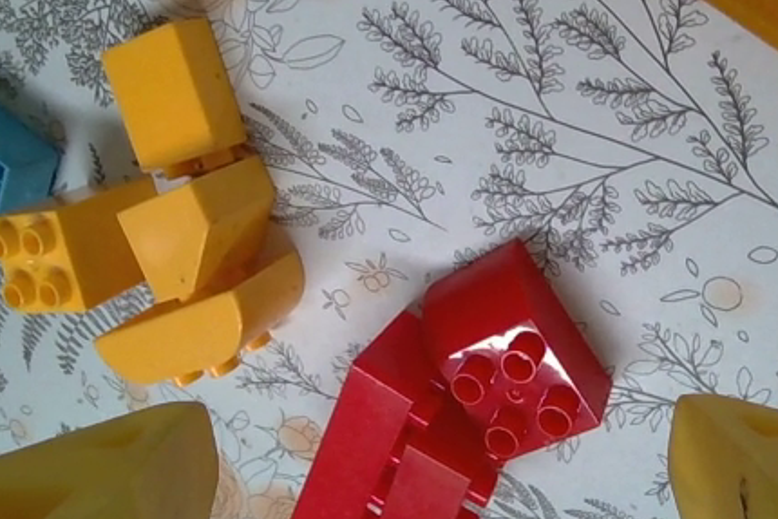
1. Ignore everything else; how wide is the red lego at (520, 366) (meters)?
~0.036m
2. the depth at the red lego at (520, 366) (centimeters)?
~17.4cm
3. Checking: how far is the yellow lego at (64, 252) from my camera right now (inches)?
~8.0in
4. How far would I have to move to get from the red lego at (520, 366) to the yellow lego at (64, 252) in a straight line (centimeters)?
~13.4cm
